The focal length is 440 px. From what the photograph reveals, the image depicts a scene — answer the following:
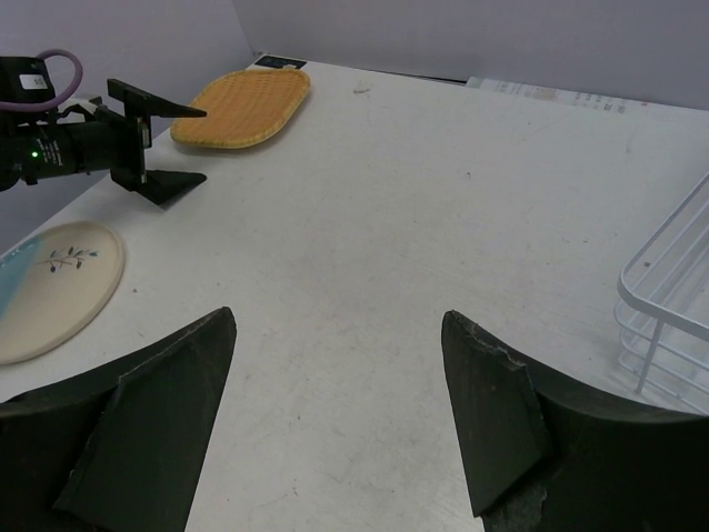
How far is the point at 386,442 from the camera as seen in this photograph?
0.337 meters

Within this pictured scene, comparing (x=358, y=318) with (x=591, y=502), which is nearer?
(x=591, y=502)

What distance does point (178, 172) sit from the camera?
0.599 m

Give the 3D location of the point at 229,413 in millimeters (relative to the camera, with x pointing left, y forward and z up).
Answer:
(110, 381, -130)

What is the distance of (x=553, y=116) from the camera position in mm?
544

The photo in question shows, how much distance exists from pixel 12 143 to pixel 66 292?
0.577ft

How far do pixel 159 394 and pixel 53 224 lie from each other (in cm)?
65.8

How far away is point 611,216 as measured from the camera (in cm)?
42.9

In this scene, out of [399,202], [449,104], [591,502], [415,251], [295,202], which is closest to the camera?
[591,502]

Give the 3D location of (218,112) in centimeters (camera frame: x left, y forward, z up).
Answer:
(21.3, 68.2, 24.0)

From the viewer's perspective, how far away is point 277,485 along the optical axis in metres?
0.333

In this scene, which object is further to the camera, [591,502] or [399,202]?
[399,202]

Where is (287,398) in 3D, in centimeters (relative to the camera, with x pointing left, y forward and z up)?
(5.9, 37.8, -11.6)

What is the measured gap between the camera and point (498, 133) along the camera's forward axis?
1.785 feet

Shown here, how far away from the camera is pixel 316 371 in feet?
1.277

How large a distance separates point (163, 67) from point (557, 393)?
84.2 cm

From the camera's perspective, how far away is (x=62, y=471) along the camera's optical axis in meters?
0.063

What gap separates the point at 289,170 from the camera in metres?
0.584

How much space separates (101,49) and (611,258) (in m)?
0.750

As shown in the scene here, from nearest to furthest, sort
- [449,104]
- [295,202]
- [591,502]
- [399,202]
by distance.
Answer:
[591,502] → [399,202] → [295,202] → [449,104]

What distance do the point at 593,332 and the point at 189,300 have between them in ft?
1.305

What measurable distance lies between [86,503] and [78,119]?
610 millimetres

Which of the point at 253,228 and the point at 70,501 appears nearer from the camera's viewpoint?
the point at 70,501
